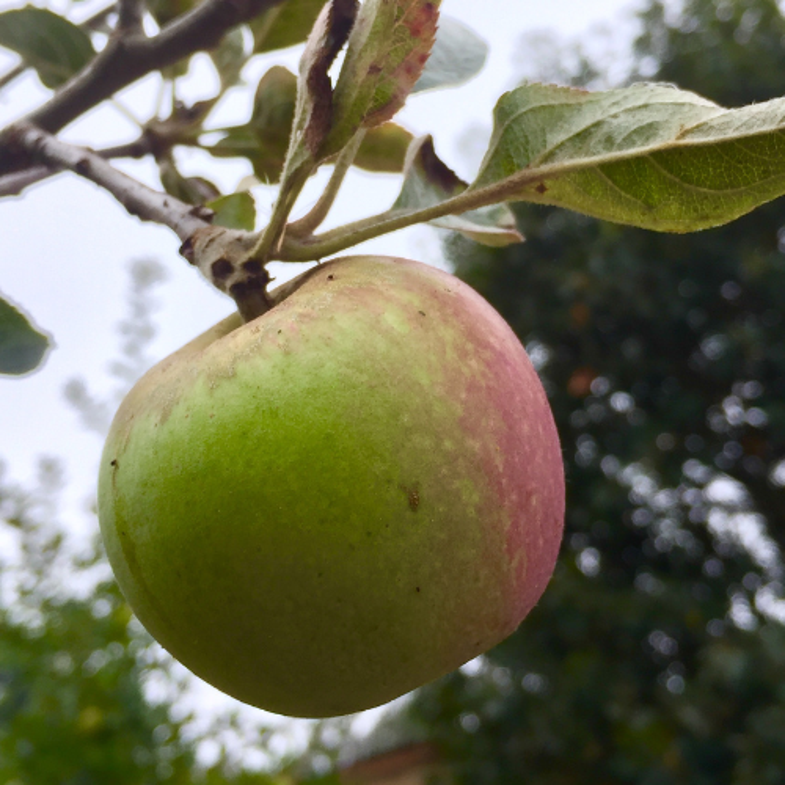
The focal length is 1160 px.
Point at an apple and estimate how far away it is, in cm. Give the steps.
Position in the image: (338, 492)
Edge pixels: (140, 617), (529, 363)
Apparent span = sqrt((529 - 140)^2 + (617 - 363)^2) = 465 px
Actual span: about 7.0 cm
Distance from the camera = focal length * actual span / apparent span = 1160 * 7.0 / 465 = 17.5 cm
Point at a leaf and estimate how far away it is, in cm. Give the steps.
Position in the image: (445, 187)
Edge pixels: (407, 165), (511, 244)
Apparent span = sqrt((511 - 407)^2 + (244 - 165)^2) = 131 px
Actual span: about 2.3 cm
Distance from the camera = focal length * actual span / apparent span = 1160 * 2.3 / 131 = 20.4 cm
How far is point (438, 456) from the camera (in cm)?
17.2
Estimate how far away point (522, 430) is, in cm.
18.5
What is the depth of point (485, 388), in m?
0.182
